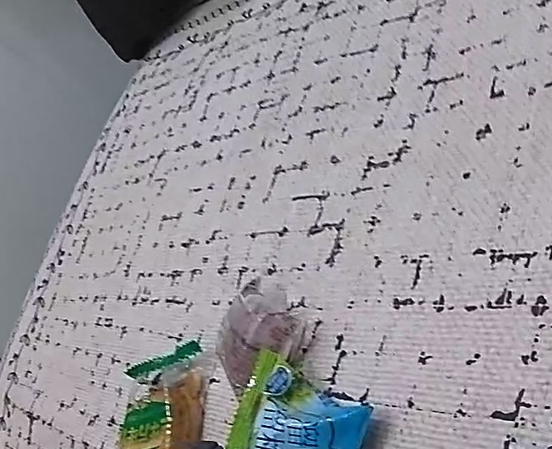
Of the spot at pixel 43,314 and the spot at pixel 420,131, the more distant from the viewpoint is the spot at pixel 43,314.
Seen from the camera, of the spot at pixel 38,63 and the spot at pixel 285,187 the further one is the spot at pixel 38,63.
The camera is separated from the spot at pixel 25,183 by fifty-seven inches.
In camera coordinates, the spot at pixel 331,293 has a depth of ten inches.
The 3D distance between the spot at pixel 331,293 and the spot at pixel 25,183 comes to fifty-three inches.
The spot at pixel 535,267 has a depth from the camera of eight inches.
